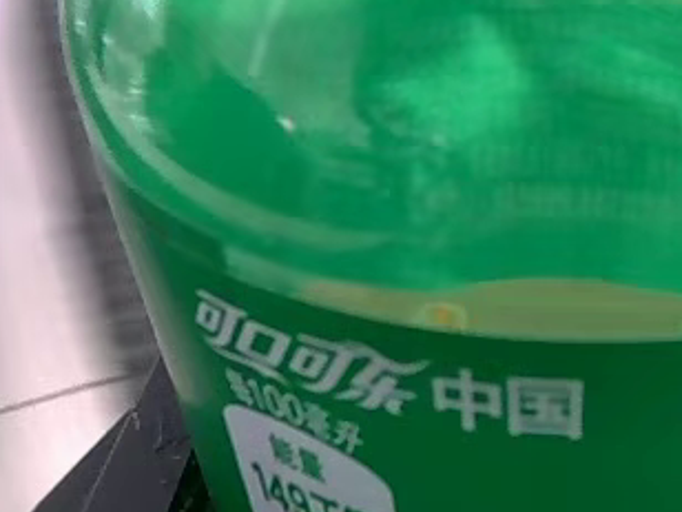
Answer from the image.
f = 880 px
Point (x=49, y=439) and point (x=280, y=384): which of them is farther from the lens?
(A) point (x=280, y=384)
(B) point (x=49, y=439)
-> (B)
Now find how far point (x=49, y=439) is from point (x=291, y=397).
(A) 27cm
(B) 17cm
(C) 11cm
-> (A)
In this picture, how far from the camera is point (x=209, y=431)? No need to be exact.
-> 6cm
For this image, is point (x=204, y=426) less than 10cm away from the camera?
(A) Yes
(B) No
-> (A)
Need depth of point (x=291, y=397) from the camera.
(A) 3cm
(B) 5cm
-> (B)
